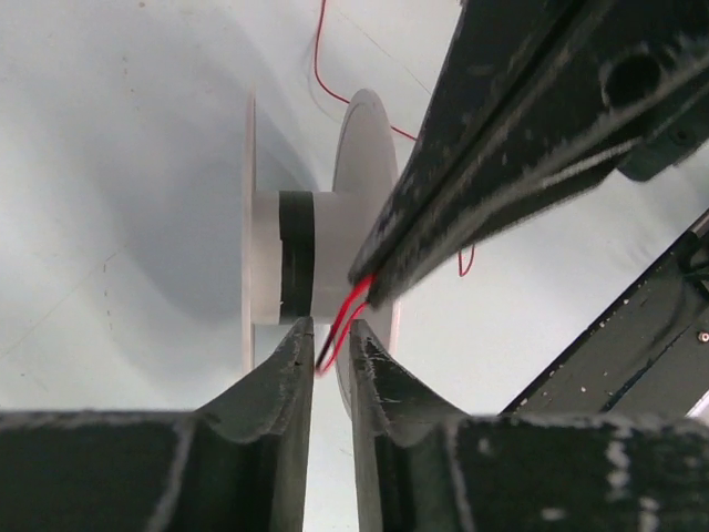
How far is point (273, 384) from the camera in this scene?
0.295 ft

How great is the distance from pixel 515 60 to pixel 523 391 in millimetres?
382

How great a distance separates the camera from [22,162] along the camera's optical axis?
359mm

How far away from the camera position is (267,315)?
0.27 meters

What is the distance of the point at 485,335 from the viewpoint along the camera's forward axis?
42.1 cm

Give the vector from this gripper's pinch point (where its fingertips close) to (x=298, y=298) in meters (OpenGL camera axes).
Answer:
(-0.024, 0.001, -0.117)

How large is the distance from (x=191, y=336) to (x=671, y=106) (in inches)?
13.71

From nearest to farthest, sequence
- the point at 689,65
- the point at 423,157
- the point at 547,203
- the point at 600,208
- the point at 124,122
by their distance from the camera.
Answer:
the point at 689,65
the point at 423,157
the point at 547,203
the point at 124,122
the point at 600,208

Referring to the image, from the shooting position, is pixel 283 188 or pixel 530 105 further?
pixel 283 188

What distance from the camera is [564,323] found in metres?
0.43

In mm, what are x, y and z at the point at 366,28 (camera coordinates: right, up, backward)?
(10, 207, -414)

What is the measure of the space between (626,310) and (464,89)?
419mm

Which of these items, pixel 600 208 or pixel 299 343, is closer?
pixel 299 343

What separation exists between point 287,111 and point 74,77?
17.0 centimetres

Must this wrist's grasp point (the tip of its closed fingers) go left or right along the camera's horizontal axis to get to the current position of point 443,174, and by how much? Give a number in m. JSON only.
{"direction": "right", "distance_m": 0.028}

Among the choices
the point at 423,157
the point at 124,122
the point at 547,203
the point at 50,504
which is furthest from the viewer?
the point at 124,122

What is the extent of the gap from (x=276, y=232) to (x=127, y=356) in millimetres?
194

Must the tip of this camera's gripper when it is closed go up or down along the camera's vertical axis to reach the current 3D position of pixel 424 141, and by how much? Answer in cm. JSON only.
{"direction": "up", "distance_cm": 4.8}

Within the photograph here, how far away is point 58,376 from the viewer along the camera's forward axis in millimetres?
356

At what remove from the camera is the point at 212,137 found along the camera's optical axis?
0.39 metres

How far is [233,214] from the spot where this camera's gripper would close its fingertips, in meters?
0.26

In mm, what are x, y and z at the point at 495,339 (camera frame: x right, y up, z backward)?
(124, -65, -423)

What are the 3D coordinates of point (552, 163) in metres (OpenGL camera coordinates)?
(0.041, 0.021, -0.100)

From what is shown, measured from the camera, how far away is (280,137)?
0.40 metres

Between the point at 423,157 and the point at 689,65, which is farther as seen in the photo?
the point at 423,157

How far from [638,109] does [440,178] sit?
4.0 centimetres

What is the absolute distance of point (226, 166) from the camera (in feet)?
1.27
